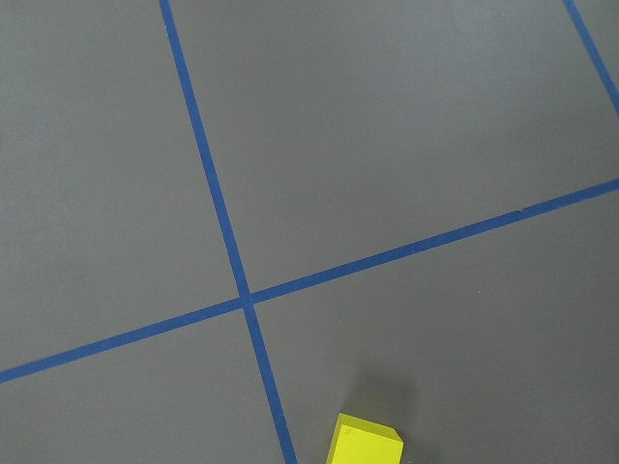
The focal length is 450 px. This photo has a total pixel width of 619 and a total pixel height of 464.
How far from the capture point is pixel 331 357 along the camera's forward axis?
0.404m

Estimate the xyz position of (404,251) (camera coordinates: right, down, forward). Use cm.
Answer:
(8.9, 1.7, 41.9)

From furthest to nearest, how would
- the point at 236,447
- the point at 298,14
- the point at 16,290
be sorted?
1. the point at 298,14
2. the point at 16,290
3. the point at 236,447

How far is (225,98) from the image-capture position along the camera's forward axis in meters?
0.450

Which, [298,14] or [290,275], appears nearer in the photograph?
[290,275]

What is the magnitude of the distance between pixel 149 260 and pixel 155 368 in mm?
99

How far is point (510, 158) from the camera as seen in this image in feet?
1.421

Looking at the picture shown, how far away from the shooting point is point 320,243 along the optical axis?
0.422 m

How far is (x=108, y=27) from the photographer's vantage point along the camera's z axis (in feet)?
1.532

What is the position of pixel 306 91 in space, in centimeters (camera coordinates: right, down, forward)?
(-0.3, -14.3, 44.9)

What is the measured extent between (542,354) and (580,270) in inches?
3.40

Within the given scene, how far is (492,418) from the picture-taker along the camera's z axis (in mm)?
392

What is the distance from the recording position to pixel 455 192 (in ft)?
1.405

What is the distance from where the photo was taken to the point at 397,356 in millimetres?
403

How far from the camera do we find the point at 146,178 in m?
0.437

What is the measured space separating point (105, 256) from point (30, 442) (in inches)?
6.89

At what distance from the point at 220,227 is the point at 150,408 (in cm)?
17.3

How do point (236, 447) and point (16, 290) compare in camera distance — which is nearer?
point (236, 447)

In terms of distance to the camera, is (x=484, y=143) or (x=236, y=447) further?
(x=484, y=143)

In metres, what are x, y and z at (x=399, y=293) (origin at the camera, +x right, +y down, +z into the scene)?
(0.083, 0.055, 0.413)

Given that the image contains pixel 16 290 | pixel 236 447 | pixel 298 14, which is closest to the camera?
pixel 236 447

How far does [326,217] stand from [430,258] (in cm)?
10.5

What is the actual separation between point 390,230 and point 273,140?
0.471 ft
